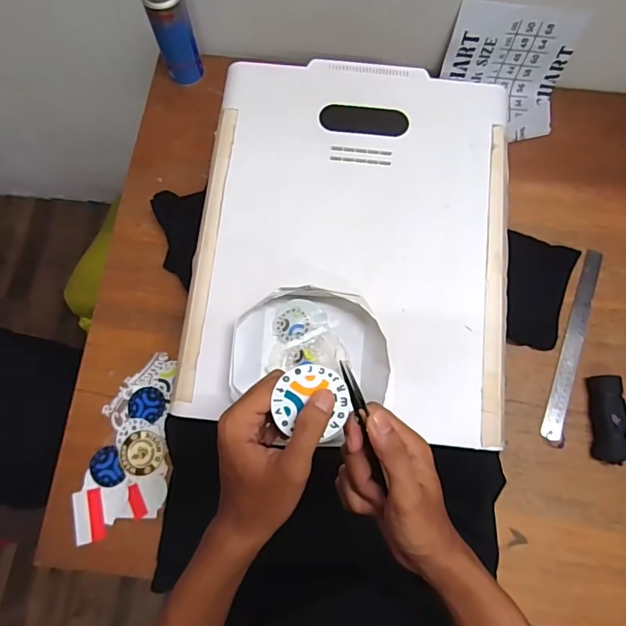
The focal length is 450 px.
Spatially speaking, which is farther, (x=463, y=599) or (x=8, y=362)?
(x=8, y=362)

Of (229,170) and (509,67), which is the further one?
(509,67)

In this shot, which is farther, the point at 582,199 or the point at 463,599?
the point at 582,199

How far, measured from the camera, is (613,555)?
65.7 cm

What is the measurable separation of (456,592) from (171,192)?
0.703 meters

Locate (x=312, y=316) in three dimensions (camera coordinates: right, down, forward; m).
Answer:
(-0.001, 0.004, 0.560)

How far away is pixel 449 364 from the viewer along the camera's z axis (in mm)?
555

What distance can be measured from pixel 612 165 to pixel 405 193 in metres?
0.461

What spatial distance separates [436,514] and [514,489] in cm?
42.2

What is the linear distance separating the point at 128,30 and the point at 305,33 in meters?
1.187

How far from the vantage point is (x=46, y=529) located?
0.652m

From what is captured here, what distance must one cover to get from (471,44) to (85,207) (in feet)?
4.975

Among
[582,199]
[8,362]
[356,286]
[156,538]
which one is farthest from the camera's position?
[8,362]

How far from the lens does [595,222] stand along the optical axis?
31.23 inches

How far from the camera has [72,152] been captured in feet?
5.796

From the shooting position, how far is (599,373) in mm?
730

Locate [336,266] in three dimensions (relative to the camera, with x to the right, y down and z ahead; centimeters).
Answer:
(3.1, -6.1, 59.1)

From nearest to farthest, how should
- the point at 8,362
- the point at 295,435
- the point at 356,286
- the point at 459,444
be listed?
1. the point at 295,435
2. the point at 459,444
3. the point at 356,286
4. the point at 8,362

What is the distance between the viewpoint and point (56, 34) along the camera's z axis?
1.630 m

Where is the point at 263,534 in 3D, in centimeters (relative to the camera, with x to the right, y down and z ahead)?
(-3.7, 16.3, 33.4)

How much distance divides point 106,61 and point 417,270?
5.642ft

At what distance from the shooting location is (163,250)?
75.9 centimetres

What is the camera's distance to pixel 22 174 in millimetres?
1772
